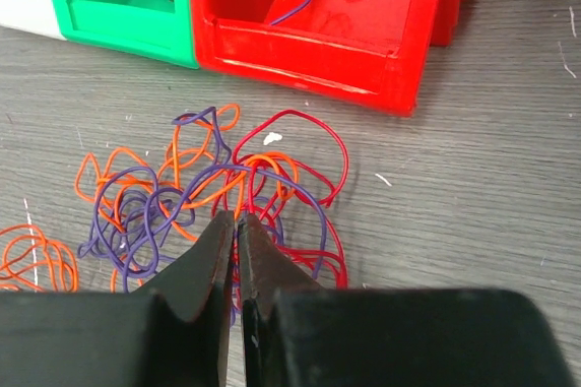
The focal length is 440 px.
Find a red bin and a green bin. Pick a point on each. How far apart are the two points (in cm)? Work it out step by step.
Red bin: at (344, 52), depth ≈ 19.5 cm
Green bin: at (114, 16), depth ≈ 27.1 cm
Offset in the image plane ≈ 13.2 cm
Depth offset = 27.1 − 19.5 = 7.6 cm
Distance = √(offset in the image plane² + depth offset²) = √(13.2² + 7.6²) = 15.2 cm
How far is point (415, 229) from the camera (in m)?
0.199
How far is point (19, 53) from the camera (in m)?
0.370
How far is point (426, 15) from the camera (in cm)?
16.7
